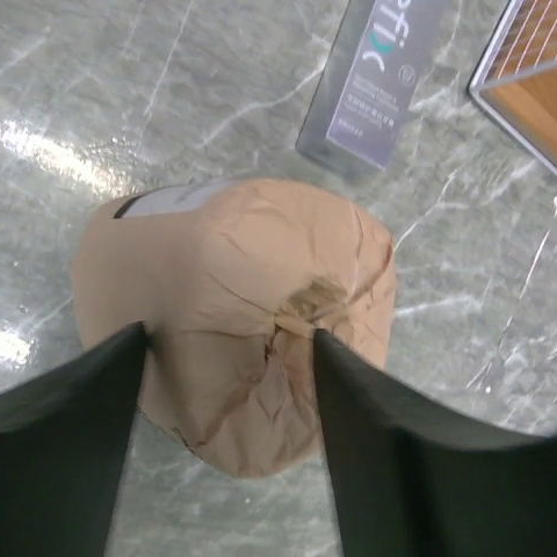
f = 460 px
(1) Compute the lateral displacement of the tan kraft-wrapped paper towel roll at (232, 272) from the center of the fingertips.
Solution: Right 0.002 meters.
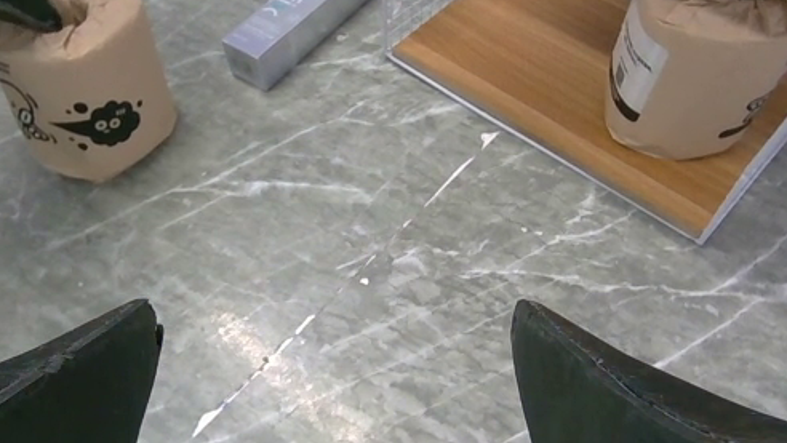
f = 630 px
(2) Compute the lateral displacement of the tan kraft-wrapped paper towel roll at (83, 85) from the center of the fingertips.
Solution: Left 0.182 meters.
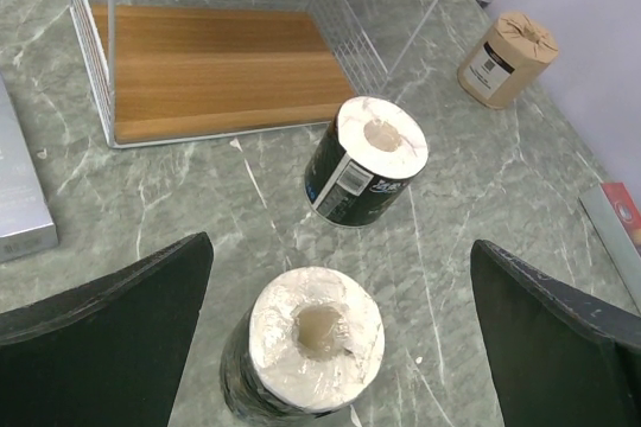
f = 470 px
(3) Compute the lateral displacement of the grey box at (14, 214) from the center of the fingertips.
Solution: Left 0.249 meters.
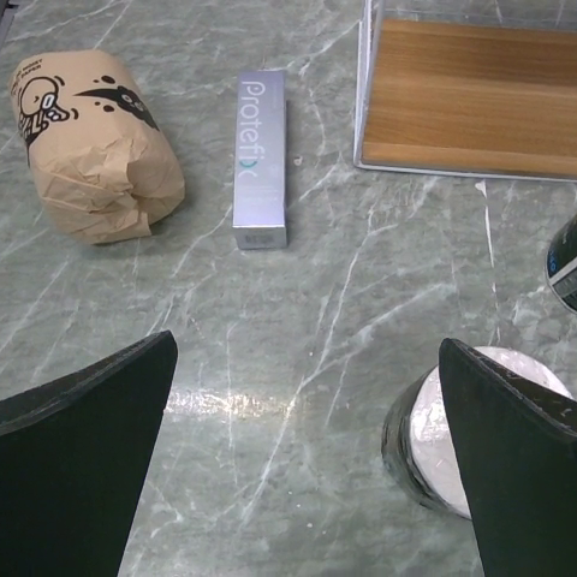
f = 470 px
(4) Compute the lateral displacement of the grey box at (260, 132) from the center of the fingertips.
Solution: Left 0.054 meters.
